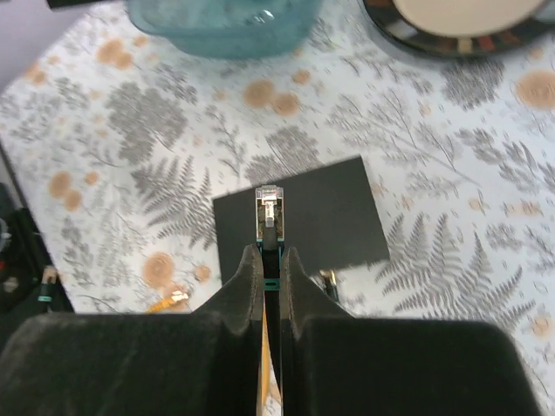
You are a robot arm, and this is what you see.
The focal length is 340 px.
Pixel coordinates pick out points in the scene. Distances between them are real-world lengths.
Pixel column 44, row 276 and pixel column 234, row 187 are 270 mm apart.
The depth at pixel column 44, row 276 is 425 mm.
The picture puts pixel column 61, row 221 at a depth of 452 mm.
